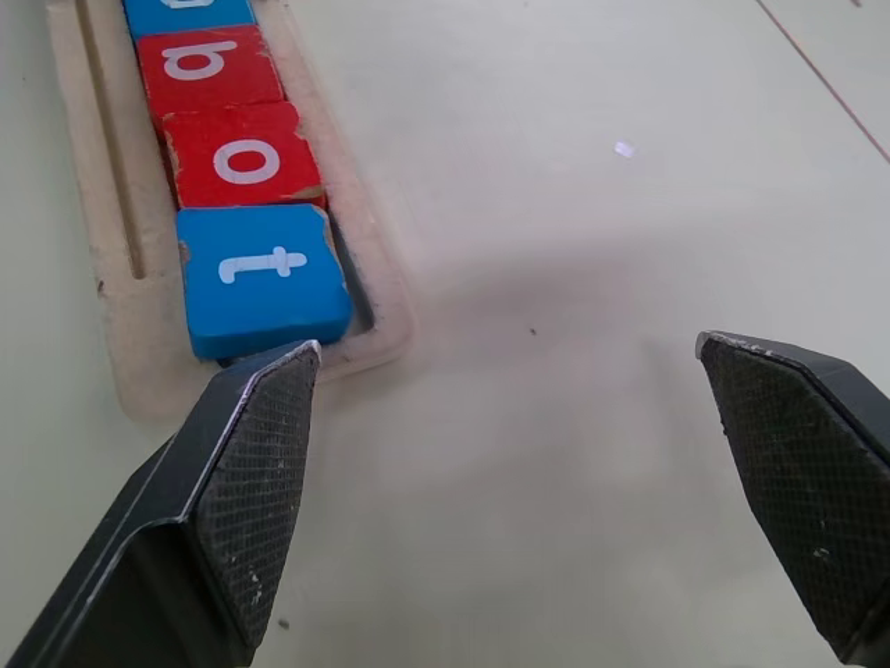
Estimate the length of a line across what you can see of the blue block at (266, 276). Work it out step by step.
True size ≈ 3.0 cm
Edge pixels: (184, 285), (339, 269)
Size in pixels = √((339 − 184)² + (285 − 269)²) = 156 px
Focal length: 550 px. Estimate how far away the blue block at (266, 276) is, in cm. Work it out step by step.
Depth = focal length × true size ÷ size in pixels = 550 × 3.0 ÷ 156 = 10.6 cm
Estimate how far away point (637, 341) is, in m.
0.127
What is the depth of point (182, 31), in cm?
13.7
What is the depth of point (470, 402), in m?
0.116
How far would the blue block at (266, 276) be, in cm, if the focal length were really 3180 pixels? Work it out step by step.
Depth = focal length × true size ÷ size in pixels = 3180 × 3.0 ÷ 156 = 61.2 cm
